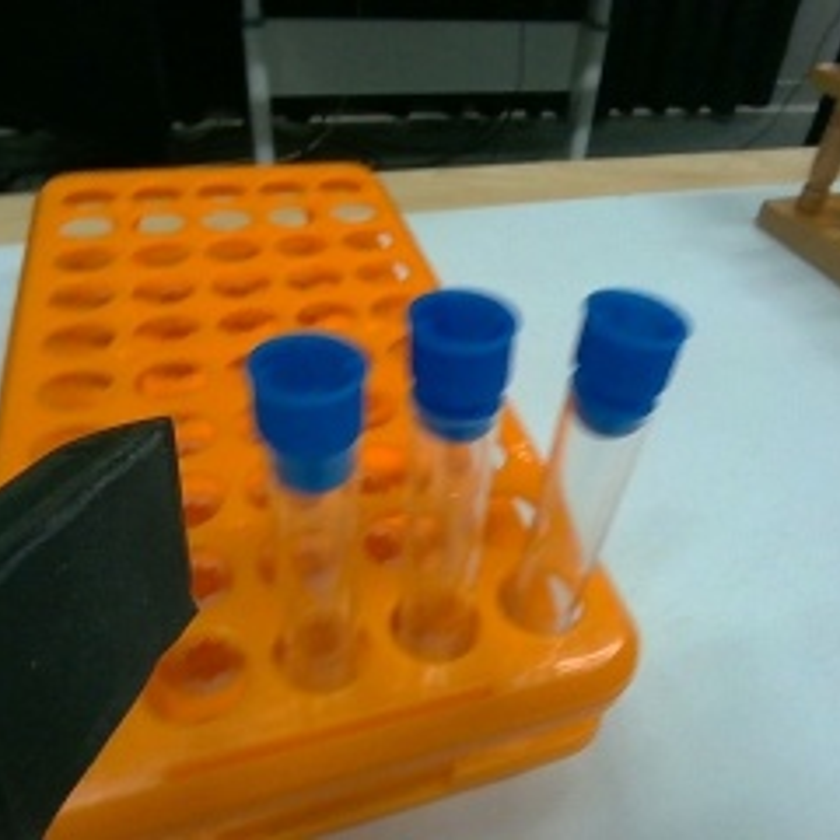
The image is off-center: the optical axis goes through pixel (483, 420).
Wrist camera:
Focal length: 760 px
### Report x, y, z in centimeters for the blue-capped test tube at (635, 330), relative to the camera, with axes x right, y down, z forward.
(2.3, -1.4, 11.7)

